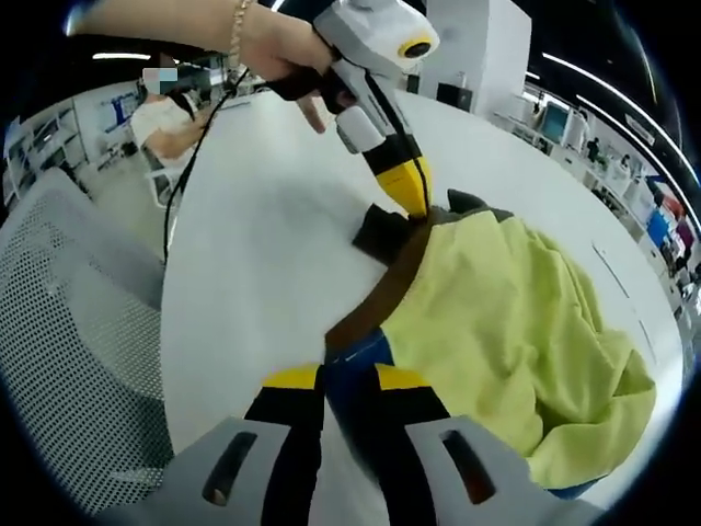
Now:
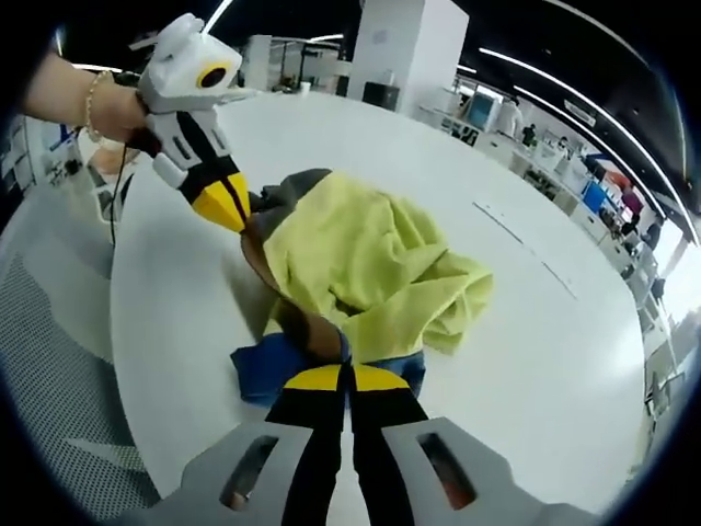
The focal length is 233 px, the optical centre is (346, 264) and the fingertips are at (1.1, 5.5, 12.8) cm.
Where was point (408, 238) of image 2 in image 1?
[584, 313]
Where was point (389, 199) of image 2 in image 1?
[563, 259]
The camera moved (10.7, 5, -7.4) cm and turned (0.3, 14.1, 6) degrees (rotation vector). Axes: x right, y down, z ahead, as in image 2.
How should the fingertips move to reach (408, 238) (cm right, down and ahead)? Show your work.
Same point in image 1: (584, 313)
Lens distortion: too large to triangulate
Estimated depth ≈ 24.7 cm
Right of the camera ≈ 6.8 cm
Down from the camera ≈ -2.8 cm
From the fingertips = (right, down, depth) - fingertips = (6.8, -2.8, 24.7) - (1.1, 5.5, 12.8) = (5.7, -8.3, 11.9) cm
If I closed now, would that point be between the fingertips? no
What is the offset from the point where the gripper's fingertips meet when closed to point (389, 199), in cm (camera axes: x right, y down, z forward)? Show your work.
Same point in image 1: (563, 259)
Lens distortion: too large to triangulate
Estimated depth ≈ 27.8 cm
Right of the camera ≈ 5.4 cm
Down from the camera ≈ -8.0 cm
From the fingertips = (right, down, depth) - fingertips = (5.4, -8.0, 27.8) - (1.1, 5.5, 12.8) = (4.3, -13.5, 15.0) cm
If I closed now, would that point be between the fingertips? no
